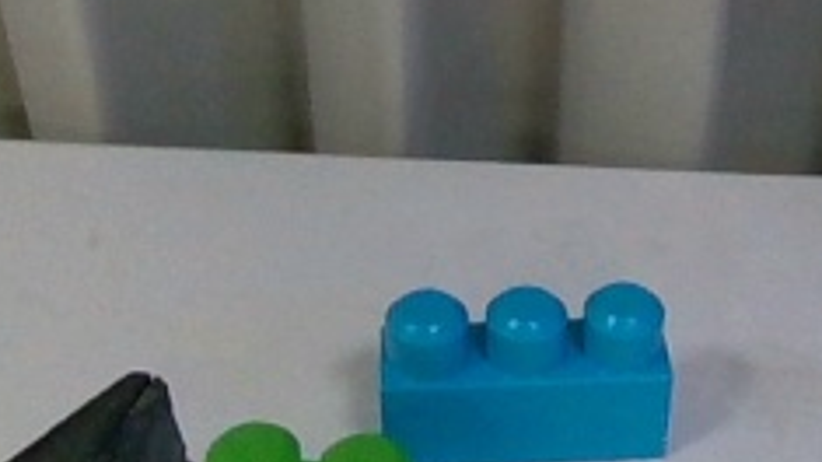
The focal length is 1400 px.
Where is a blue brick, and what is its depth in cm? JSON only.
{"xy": [526, 383], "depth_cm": 45.8}
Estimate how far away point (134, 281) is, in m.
0.565
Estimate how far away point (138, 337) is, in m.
0.535
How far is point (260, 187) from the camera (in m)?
0.630
